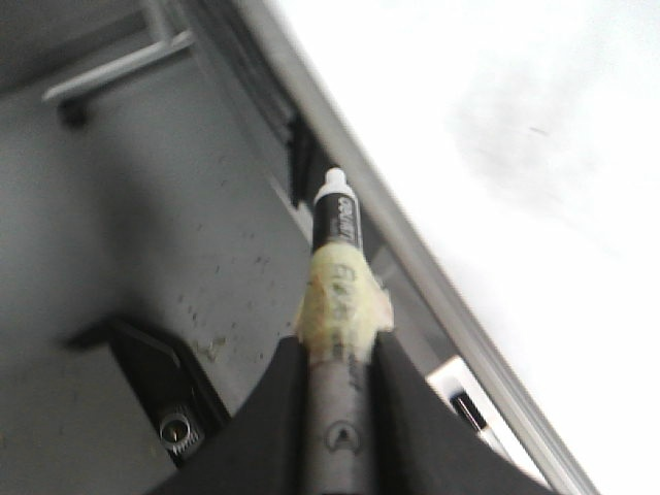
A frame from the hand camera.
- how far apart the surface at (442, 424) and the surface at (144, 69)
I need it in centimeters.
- 138.8 cm
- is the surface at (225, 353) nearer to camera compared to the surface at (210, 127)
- Yes
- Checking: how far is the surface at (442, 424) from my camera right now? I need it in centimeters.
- 7.9 cm
